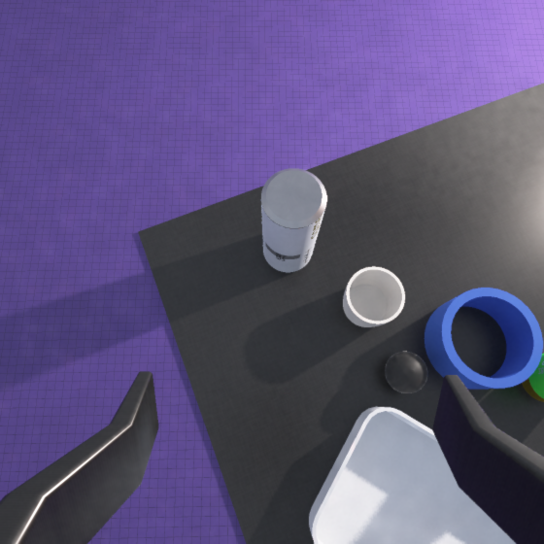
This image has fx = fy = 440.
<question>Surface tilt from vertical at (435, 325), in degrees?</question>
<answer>0</answer>
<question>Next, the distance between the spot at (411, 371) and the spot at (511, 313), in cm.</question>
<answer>12</answer>
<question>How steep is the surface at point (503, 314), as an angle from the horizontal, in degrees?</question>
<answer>90</answer>
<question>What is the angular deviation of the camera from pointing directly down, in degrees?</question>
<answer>16</answer>
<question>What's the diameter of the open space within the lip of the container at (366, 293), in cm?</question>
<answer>5</answer>
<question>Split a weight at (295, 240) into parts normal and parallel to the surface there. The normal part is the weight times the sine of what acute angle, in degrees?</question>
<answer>0</answer>
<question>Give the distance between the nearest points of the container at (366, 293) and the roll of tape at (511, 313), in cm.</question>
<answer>4</answer>
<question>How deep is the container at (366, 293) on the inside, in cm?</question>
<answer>4</answer>
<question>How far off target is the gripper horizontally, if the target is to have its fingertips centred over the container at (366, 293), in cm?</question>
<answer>13</answer>
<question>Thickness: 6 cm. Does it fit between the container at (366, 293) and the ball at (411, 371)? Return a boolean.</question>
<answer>False</answer>
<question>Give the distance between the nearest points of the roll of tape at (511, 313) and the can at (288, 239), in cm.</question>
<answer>14</answer>
